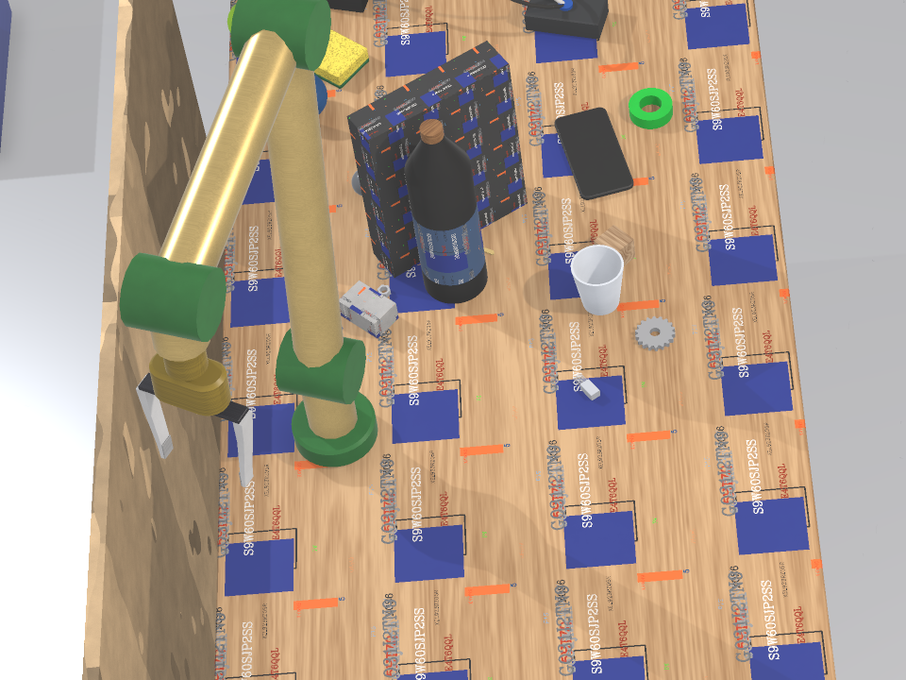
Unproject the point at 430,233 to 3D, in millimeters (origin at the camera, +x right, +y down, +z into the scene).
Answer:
(-29, -141, 4137)

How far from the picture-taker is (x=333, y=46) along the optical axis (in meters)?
4.530

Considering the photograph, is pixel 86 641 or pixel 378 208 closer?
pixel 86 641

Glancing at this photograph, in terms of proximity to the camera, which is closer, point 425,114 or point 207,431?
point 425,114

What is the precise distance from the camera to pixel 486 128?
13.726ft

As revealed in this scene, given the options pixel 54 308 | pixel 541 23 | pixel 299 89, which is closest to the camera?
pixel 299 89

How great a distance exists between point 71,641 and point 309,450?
0.819m

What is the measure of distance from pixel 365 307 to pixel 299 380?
26.3 cm

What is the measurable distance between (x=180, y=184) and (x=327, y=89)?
32.2cm

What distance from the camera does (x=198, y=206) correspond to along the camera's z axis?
3.484 m

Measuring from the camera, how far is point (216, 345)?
4941 millimetres

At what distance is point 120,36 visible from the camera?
4358 millimetres

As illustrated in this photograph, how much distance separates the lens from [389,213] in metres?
4.187

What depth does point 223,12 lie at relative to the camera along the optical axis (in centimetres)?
551.6

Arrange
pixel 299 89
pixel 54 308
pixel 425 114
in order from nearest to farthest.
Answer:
1. pixel 299 89
2. pixel 425 114
3. pixel 54 308

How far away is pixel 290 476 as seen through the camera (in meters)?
4.098

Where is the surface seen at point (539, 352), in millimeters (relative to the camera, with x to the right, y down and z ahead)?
(116, 17, 4181)

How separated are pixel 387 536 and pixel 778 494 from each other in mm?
505

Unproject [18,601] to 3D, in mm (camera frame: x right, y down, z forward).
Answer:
(-667, 400, 4786)

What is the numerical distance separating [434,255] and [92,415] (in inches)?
40.02

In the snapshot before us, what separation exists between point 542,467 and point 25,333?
52.73 inches

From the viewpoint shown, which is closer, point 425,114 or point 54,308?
point 425,114

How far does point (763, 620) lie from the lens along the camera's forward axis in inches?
153.02
